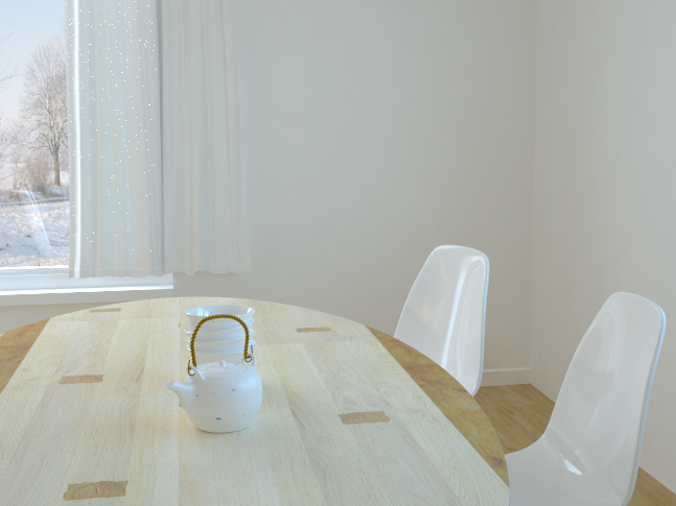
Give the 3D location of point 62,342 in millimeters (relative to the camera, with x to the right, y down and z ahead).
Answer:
(-707, 230, 2389)

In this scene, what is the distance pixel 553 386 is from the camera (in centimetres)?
425

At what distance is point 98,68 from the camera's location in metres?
3.91

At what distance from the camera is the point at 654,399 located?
10.9 feet

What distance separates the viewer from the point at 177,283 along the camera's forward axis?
13.8 feet

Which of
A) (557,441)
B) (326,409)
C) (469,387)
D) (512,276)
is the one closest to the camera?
(326,409)

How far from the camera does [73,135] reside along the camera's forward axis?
4.00 metres

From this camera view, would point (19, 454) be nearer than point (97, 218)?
Yes

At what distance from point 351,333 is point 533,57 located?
234cm

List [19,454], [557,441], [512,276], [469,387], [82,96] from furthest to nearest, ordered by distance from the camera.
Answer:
[512,276], [82,96], [469,387], [557,441], [19,454]

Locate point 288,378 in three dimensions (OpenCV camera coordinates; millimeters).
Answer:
(-108, 276, 2045)

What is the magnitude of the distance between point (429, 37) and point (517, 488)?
2597 millimetres

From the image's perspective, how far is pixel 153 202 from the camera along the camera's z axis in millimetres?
4009

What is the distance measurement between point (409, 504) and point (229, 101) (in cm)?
291

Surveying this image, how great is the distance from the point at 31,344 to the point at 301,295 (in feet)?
6.62

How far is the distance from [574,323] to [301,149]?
1.43m

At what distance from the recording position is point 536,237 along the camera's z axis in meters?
4.39

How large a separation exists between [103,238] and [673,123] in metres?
2.35

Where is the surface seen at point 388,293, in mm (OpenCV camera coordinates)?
(237, 192, 4360)

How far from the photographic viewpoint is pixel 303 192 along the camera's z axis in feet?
13.9

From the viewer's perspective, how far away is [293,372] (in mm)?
2087

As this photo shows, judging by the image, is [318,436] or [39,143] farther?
[39,143]

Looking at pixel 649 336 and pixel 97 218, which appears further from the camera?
pixel 97 218
